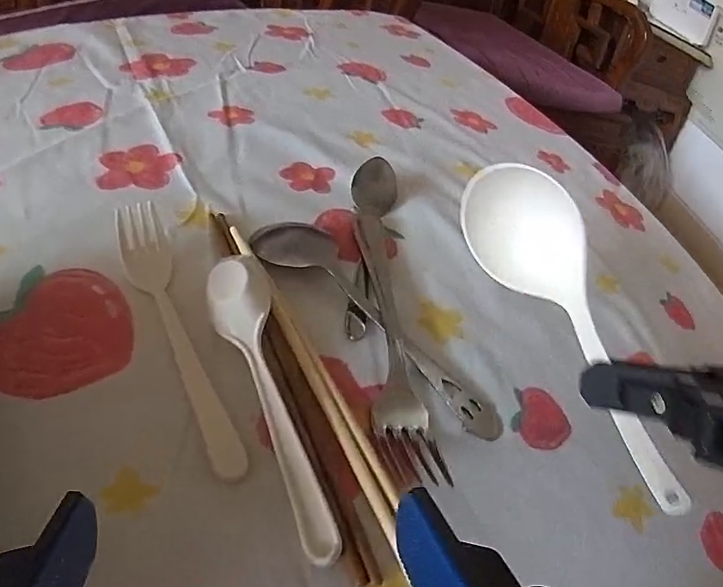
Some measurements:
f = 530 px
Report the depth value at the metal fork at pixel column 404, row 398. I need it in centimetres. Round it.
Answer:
23 cm
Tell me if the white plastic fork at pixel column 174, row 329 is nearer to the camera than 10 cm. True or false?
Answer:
False
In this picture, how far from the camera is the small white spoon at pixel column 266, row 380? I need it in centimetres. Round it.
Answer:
21 cm
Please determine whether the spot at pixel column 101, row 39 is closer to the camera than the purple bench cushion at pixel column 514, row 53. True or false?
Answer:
True
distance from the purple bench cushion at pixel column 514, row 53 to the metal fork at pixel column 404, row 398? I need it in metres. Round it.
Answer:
1.02 m
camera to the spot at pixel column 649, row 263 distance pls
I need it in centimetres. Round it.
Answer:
38 cm
